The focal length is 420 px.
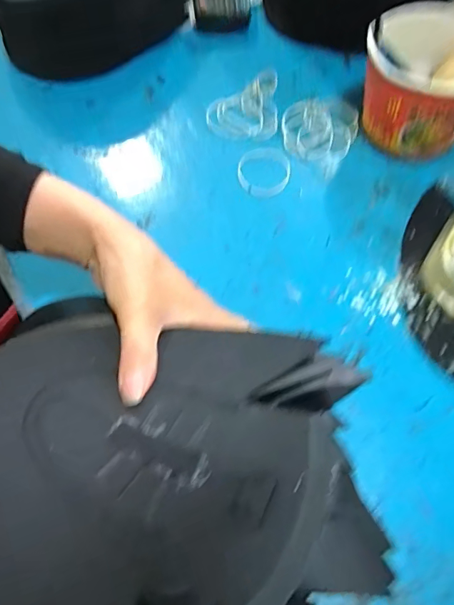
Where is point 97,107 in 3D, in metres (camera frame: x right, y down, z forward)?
(-0.136, -0.203, 0.477)

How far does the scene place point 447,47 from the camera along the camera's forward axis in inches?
16.27

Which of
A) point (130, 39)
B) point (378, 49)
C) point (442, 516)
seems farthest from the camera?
point (130, 39)

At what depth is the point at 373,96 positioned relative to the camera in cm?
41.6

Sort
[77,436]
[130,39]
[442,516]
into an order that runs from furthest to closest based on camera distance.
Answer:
[130,39], [442,516], [77,436]

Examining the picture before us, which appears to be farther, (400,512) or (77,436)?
(400,512)

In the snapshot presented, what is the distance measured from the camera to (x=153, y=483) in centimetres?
18.7

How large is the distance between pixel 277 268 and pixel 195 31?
33.5 centimetres

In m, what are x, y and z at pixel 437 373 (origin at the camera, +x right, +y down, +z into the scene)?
(0.168, 0.057, 0.327)

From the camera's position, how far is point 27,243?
0.939 feet

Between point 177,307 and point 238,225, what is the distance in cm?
16.3

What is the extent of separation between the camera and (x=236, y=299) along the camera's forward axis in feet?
1.20

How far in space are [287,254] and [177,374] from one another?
19.4 centimetres

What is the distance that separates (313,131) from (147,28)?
23.8 cm

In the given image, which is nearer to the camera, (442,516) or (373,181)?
(442,516)

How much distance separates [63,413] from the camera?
210mm

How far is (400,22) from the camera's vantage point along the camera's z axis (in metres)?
0.41

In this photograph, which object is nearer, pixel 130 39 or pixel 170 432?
pixel 170 432

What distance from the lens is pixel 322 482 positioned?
175 millimetres

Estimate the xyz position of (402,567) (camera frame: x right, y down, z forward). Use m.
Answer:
(0.117, 0.177, 0.263)

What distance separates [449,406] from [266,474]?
8.18 inches

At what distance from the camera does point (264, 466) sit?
0.597 feet

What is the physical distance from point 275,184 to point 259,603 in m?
0.36
